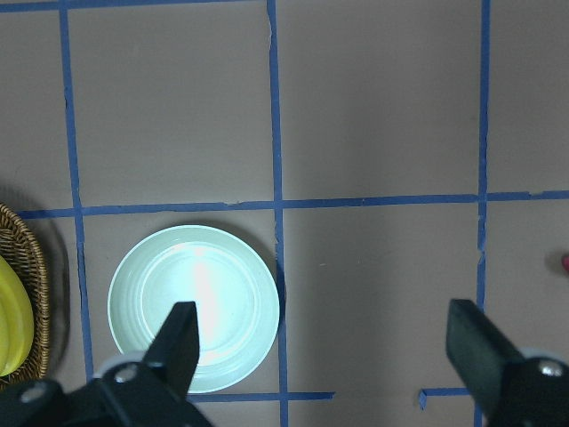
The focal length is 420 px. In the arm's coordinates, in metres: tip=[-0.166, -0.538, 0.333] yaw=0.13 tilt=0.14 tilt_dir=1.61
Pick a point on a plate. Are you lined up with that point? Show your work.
Plate: at (233, 307)
Going straight down, the gripper lands at: (305, 225)
Gap right in the picture: about -0.086 m
Gap up in the picture: about -0.096 m
Picture right, in the arm's axes = (cos(yaw), sin(yaw)) = (cos(0.13), sin(0.13)) = (0.992, 0.130)
Picture up, in the arm's axes = (-sin(yaw), cos(yaw)) = (-0.130, 0.992)
Move = gap right * picture right + gap up * picture up = -0.086 * (0.992, 0.130) + (-0.096) * (-0.130, 0.992) = (-0.073, -0.106) m
New position = tip + move = (-0.166, -0.538) + (-0.073, -0.106) = (-0.239, -0.644) m
Distance to move = sqrt((-0.073)^2 + (-0.106)^2) = 0.129 m
Lined up (within 0.02 m)? 0.129 >= 0.02, so no
